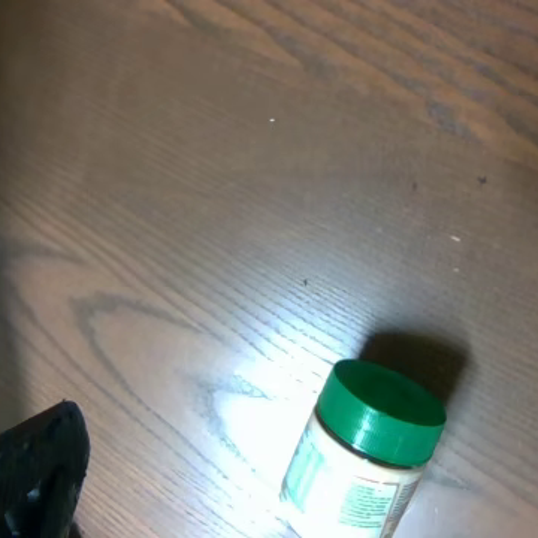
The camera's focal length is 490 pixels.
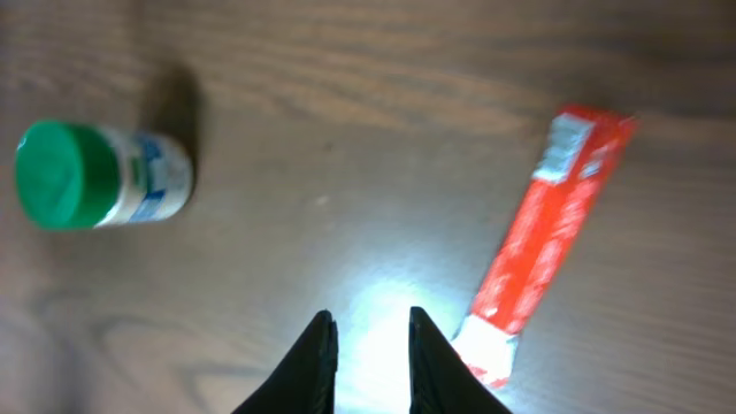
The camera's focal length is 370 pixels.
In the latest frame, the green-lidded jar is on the left.
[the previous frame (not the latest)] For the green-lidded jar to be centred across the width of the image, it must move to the left.
